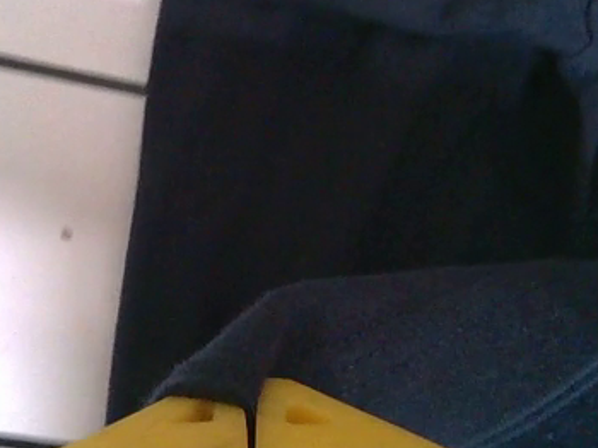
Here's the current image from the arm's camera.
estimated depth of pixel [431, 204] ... 8.0 in
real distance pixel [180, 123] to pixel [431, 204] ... 3.0 in
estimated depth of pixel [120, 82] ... 7.3 in
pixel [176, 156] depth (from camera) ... 7.3 in
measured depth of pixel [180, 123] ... 7.3 in
